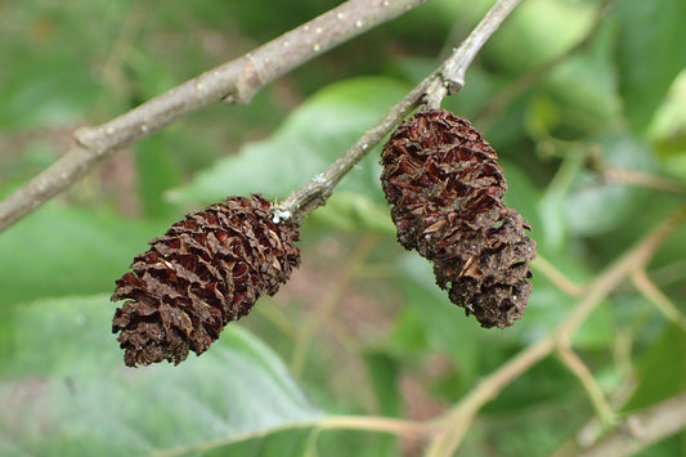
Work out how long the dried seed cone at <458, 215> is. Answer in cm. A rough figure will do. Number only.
2
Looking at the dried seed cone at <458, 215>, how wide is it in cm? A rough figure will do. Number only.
1
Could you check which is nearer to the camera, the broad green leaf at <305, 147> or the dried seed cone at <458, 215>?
dried seed cone
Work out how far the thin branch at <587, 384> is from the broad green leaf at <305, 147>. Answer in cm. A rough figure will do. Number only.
5
